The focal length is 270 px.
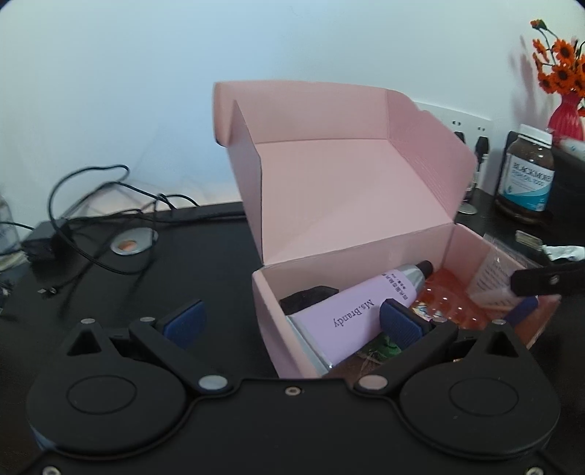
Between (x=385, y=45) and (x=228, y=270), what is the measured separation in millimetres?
402

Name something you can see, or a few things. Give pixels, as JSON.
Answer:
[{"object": "pink box", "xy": [272, 303]}]

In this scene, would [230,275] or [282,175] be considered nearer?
[282,175]

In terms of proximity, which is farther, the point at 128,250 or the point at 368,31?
the point at 368,31

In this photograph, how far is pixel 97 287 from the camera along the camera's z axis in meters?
0.207

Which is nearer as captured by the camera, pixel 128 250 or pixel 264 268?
pixel 264 268

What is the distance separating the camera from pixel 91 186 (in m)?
0.324

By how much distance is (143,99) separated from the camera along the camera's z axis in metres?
0.297

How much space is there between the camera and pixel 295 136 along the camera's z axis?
0.749 ft

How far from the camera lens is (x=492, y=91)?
1.329ft

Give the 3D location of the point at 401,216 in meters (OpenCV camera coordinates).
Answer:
(0.081, -0.016, 0.192)

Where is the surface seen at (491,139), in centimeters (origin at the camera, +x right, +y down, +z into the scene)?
(43.4, -21.6, 45.3)

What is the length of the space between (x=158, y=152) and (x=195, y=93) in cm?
9.6

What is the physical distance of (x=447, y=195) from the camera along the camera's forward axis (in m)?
0.201

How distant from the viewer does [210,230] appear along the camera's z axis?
306mm

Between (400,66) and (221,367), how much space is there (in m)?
0.467

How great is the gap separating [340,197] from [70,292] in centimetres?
26.2

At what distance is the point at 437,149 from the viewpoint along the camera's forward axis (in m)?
0.205
